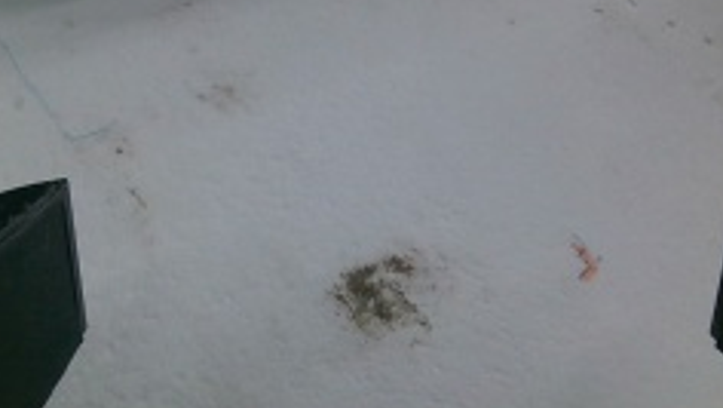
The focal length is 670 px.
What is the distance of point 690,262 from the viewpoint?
0.593 feet

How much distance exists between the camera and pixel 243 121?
182mm

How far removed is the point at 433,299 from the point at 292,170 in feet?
0.162

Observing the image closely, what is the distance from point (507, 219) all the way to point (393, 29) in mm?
77

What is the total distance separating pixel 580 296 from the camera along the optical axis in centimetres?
16.8

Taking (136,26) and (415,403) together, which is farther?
(136,26)

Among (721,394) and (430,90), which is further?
(430,90)

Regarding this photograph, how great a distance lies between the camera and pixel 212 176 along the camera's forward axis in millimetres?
169

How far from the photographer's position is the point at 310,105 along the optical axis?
0.190 meters

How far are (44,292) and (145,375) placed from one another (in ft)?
0.203

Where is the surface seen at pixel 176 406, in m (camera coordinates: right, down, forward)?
(-0.038, 0.041, 0.135)

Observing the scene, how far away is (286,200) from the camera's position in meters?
0.169

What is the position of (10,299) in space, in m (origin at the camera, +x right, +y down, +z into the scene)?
(-0.039, 0.011, 0.072)

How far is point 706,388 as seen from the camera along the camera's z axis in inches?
6.28

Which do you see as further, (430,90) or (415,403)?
(430,90)

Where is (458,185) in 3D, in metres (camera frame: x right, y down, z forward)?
(0.026, -0.005, 0.182)

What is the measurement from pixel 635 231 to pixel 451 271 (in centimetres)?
5.6

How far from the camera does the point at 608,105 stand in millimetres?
212

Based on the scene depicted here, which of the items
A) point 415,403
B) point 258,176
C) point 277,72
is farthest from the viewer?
point 277,72

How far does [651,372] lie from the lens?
0.159 metres

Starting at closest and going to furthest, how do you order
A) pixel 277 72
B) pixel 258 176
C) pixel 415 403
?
pixel 415 403 < pixel 258 176 < pixel 277 72

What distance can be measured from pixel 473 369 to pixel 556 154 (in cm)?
7.4

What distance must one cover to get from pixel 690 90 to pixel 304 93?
0.130m
